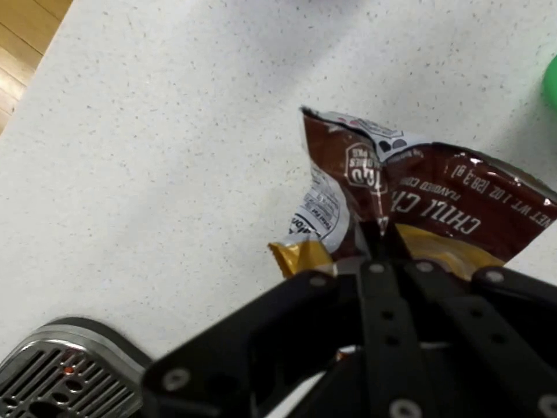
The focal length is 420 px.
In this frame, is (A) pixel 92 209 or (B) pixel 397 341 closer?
(B) pixel 397 341

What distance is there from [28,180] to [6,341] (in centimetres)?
23.5

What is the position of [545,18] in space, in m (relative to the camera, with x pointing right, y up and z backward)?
(0.190, 0.136, -0.291)

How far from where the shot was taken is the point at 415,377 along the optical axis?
7.5 centimetres

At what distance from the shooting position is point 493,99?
322 mm

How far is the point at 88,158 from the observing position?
15.25 inches

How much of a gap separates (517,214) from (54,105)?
1.179 ft

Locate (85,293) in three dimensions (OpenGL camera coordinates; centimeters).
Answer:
(-20.7, -9.1, -47.0)

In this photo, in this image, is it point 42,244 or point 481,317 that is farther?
point 42,244

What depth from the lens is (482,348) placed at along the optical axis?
0.08 meters

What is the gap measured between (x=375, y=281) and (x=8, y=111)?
4.937 ft

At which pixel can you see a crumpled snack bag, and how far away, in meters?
(446,194), 0.158 meters

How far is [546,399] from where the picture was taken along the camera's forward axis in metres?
0.07

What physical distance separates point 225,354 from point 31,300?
1.559 feet

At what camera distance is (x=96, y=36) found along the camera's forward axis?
0.33 meters

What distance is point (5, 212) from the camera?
1.397ft

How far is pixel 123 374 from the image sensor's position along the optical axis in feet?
1.53
